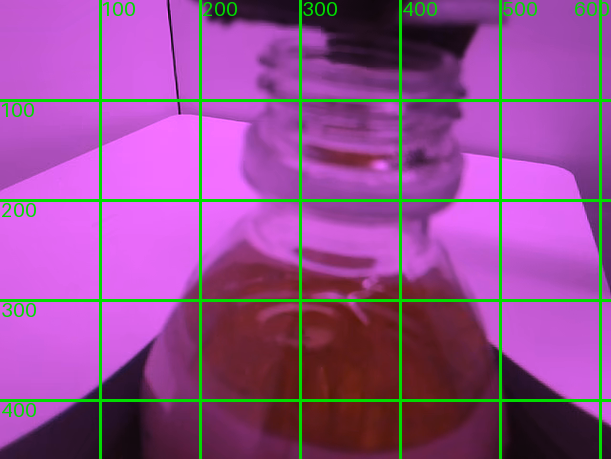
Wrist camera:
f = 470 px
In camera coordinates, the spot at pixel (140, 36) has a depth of 69.0 cm.
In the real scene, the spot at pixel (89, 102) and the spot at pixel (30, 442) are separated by 64.8 cm, point to point.
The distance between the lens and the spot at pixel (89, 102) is 63.8 cm.
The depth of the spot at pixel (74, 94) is 61.4 cm.
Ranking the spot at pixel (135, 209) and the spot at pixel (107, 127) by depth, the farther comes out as the spot at pixel (107, 127).
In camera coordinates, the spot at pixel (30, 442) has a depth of 6.9 cm.
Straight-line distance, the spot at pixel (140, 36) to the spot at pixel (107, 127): 14.3 cm.
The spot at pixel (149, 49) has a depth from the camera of 71.2 cm.
